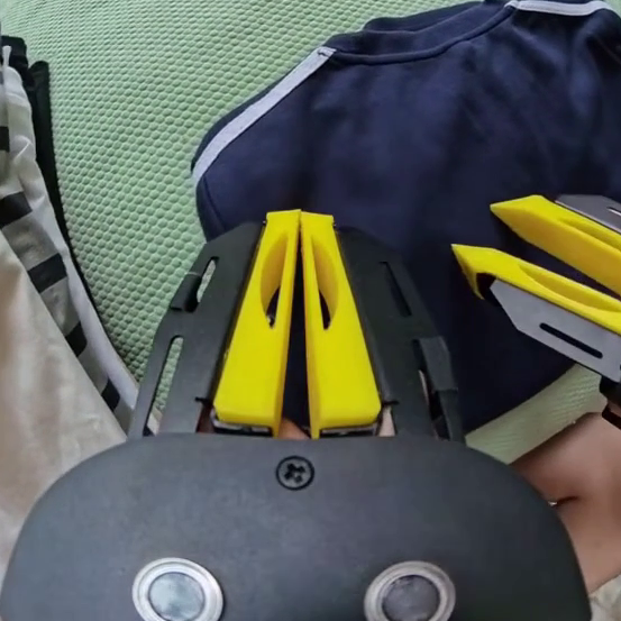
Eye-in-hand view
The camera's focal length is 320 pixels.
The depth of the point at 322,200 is 20 centimetres.
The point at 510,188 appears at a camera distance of 20 centimetres.
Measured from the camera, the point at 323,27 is 19 centimetres away.
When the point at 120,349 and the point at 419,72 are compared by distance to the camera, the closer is the point at 419,72.
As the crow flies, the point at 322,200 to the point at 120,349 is 20 centimetres.
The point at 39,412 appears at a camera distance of 12 centimetres.
